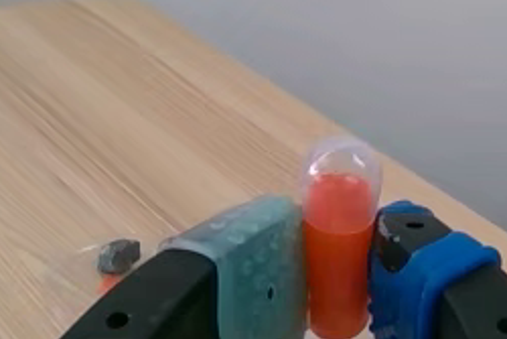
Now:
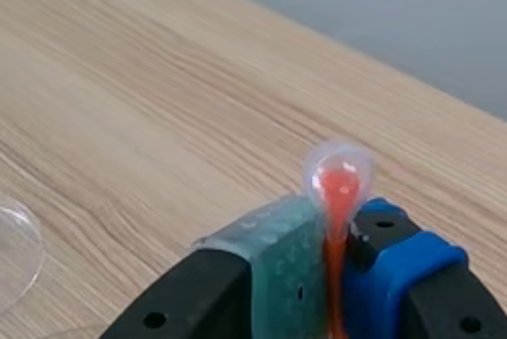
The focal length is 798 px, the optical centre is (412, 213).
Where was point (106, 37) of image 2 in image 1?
[214, 128]
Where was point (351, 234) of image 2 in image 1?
on the gripper
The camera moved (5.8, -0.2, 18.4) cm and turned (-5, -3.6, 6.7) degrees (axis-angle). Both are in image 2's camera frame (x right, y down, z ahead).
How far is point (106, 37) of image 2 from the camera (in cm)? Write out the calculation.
In image 1: (214, 128)
Lens distortion: small
Corrected for the turn = (214, 128) rotated by (5, 3.6, -6.7) degrees = (252, 79)
Shift in x = 252 - 106 = 146 px
Pixels from centre = 252 - 412 = -160 px
Depth = (focal length · move right - pixels from centre · move ahead) / shift = (798 · 5.8 - (-160) · 18.4) / 146 = (4628.4 - (-2944)) / 146 = 7572.4 / 146 = 51.9 cm
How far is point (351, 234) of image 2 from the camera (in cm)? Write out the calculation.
In image 1: it moves with the camera, so can't triangulate
Depth ≈ 11.7 cm
